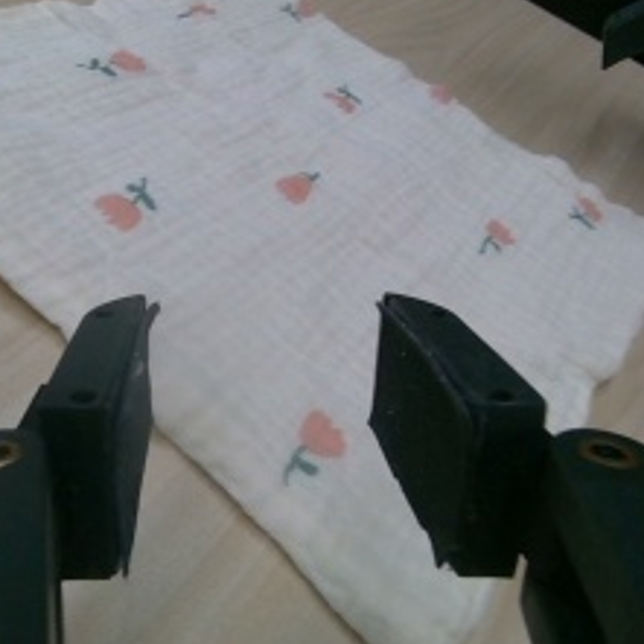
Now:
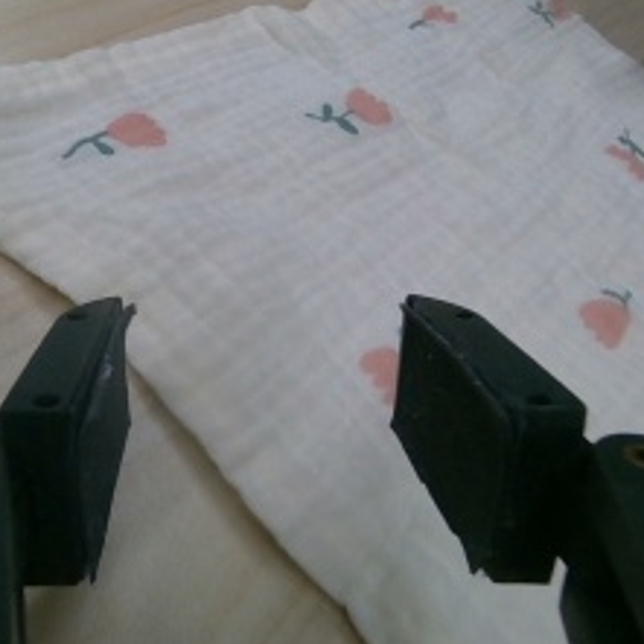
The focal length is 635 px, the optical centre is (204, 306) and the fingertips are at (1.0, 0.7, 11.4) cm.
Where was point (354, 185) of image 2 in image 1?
[109, 107]
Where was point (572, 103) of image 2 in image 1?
[303, 67]
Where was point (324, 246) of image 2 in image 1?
[79, 139]
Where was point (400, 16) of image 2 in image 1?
[169, 10]
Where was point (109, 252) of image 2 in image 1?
out of view
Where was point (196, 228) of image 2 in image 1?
out of view
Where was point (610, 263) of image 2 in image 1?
[308, 157]
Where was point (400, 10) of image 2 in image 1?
[170, 6]
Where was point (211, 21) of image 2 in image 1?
[11, 8]
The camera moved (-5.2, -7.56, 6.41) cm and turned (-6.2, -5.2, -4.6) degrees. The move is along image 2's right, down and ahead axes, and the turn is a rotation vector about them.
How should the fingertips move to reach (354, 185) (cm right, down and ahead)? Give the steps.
Match in image 1: (109, 107)
Lens distortion: small
With the camera's turn undone = (109, 107) rotated by (6.2, 5.2, 4.6) degrees = (184, 26)
Disparity in x = 184 - 354 = -170 px
Pixels from centre = 184 - 204 = -20 px
Depth = (focal length × move right - pixels from centre × move ahead) / disparity = (635 × (-5.2) - (-20) × 6.41) / (-170) = (-3302 - (-128.2)) / (-170) = -3173.8 / (-170) = 18.7 cm
Right of the camera = (x - centre x) × depth / focal length = (354 - 204) × 18.7 / 635 = 4.4 cm
Down from the camera = (y - centre y) × depth / focal length = (185 - 306) × 18.7 / 635 = -3.6 cm
From the fingertips = (right, down, depth) - fingertips = (4.4, -3.6, 18.7) - (1.0, 0.7, 11.4) = (3.4, -4.3, 7.3) cm
Would the fingertips close on that exact spot? no
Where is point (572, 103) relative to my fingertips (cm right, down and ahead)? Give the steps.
Match in image 1: (303, 67)
Lens distortion: small
With the camera's turn undone = (303, 67) rotated by (6.2, 5.2, 4.6) degrees = (393, -9)
Disparity in x = 393 - 572 = -179 px
Pixels from centre = 393 - 204 = 189 px
Depth = (focal length × move right - pixels from centre × move ahead) / disparity = (635 × (-5.2) - 189 × 6.41) / (-179) = (-3302 - 1211.49) / (-179) = -4513.49 / (-179) = 25.2 cm
Right of the camera ≈ 14.8 cm
Down from the camera ≈ -8.2 cm
From the fingertips = (right, down, depth) - fingertips = (14.8, -8.2, 25.2) - (1.0, 0.7, 11.4) = (13.8, -8.9, 13.8) cm
Would the fingertips close on that exact spot? no
